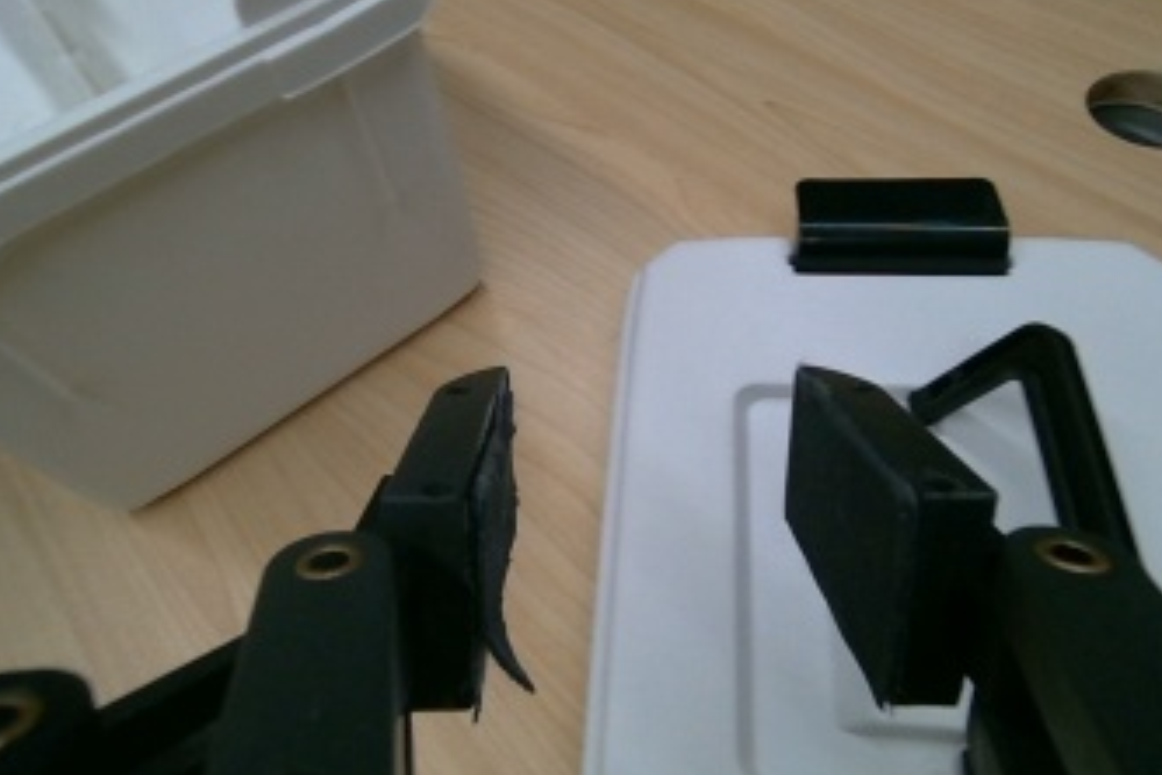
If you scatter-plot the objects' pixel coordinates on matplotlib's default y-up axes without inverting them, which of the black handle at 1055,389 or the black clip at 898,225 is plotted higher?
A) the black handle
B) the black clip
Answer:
A
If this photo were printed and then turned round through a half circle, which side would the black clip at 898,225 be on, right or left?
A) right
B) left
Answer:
B
